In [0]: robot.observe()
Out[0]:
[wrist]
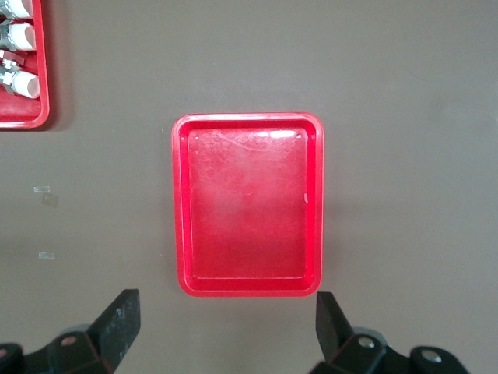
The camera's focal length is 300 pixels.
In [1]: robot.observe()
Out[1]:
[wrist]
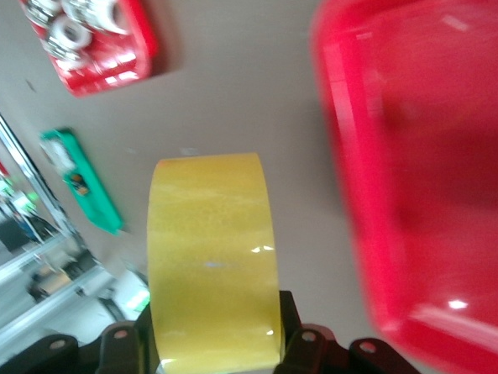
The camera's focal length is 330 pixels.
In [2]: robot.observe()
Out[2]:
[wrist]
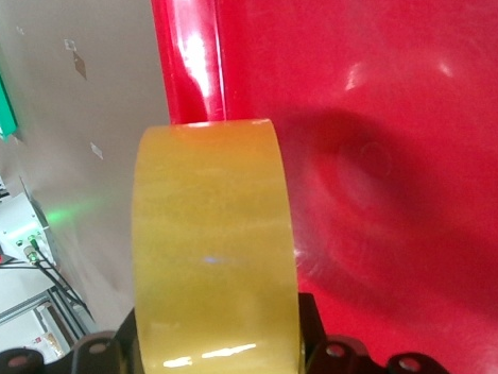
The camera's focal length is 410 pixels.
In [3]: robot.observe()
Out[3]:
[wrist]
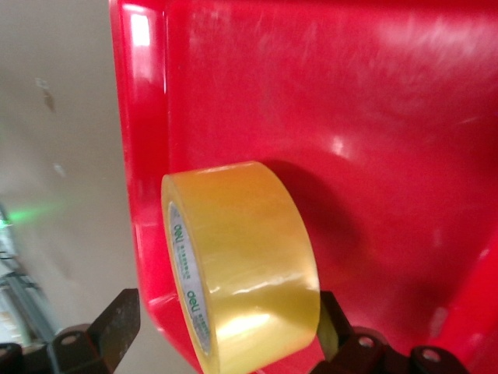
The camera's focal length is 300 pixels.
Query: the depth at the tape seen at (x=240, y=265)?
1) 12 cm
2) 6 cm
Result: 1
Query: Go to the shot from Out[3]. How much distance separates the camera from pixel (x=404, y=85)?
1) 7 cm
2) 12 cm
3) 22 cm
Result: 2
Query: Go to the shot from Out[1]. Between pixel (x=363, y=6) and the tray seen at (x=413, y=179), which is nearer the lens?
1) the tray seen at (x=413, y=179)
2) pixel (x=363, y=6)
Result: 2
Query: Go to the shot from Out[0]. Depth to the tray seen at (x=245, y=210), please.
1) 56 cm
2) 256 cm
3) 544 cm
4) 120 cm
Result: 1
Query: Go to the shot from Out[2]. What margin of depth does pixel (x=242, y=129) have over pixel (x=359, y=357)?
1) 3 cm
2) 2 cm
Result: 1
